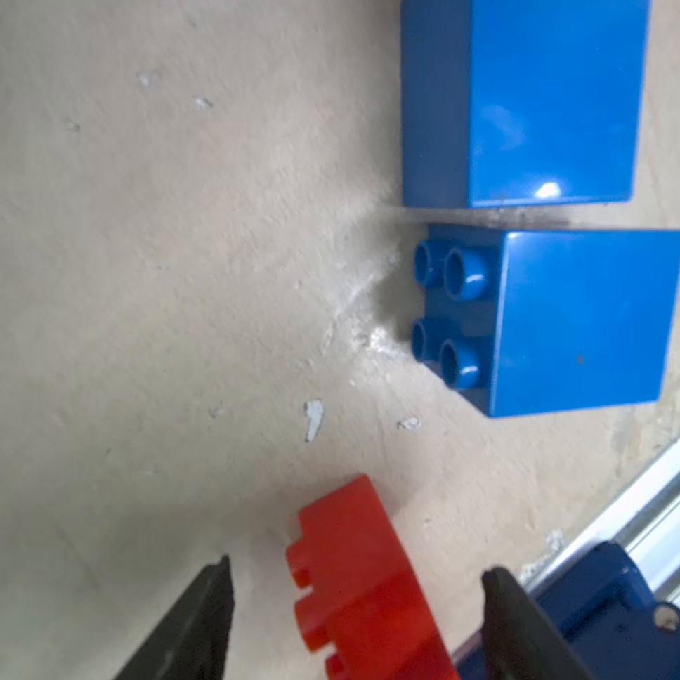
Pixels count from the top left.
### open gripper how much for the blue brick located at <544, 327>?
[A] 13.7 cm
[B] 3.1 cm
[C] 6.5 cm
[B]

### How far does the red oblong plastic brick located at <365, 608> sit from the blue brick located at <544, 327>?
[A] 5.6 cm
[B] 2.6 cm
[A]

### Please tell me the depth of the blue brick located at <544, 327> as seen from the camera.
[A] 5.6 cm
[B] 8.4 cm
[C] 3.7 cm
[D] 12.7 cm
[B]

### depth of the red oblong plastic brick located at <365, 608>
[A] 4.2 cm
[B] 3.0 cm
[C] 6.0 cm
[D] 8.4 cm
[D]

